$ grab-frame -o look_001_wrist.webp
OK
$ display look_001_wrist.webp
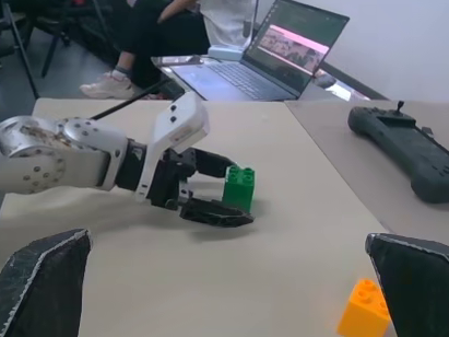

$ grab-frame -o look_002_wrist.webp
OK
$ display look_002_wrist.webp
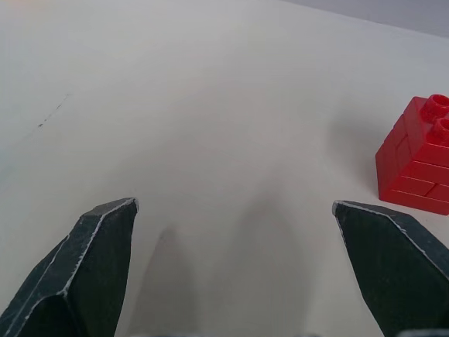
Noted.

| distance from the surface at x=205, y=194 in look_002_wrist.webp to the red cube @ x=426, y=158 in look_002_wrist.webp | 9.0 centimetres |
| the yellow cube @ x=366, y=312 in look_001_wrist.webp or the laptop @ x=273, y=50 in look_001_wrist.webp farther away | the laptop |
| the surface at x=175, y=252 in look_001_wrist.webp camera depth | 39.6 centimetres |
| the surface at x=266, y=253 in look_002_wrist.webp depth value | 12.0 centimetres |
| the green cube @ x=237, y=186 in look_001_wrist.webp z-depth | 44.5 centimetres |
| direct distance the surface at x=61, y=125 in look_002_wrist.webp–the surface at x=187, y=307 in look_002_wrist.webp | 11.9 centimetres |
